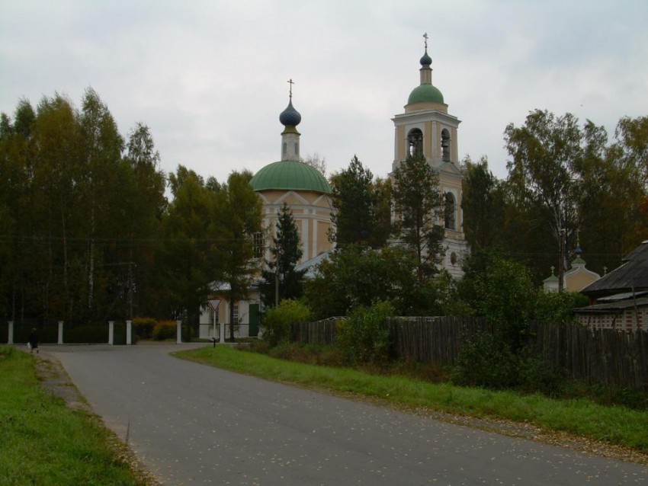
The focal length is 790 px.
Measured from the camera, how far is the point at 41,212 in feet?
149

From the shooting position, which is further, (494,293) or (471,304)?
(471,304)

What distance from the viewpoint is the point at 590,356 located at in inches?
583

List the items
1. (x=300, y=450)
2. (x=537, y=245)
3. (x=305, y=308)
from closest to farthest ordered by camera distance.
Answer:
(x=300, y=450)
(x=305, y=308)
(x=537, y=245)

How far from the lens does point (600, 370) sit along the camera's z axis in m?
14.5

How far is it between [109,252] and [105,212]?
346 cm

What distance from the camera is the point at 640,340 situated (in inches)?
541

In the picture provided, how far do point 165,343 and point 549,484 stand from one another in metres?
42.0

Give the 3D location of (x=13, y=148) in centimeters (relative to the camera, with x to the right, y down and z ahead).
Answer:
(-1775, -538, 4503)

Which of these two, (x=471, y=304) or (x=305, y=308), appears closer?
(x=471, y=304)

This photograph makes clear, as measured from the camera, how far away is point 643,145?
4478 centimetres

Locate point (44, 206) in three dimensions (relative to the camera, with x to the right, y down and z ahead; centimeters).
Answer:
(-1603, -208, 4522)

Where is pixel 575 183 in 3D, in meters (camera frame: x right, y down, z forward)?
(14.59, -3.43, 45.78)

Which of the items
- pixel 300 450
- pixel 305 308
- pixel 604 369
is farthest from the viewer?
pixel 305 308

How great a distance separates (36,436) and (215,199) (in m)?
44.2

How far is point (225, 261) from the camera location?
50.1m

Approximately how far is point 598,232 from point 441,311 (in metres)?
29.4

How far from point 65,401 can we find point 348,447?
297 inches

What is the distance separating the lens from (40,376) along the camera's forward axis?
2177 centimetres

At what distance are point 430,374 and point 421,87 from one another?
37.4 meters

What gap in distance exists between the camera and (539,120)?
4519cm

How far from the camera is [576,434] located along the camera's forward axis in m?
11.4

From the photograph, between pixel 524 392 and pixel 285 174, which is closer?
pixel 524 392
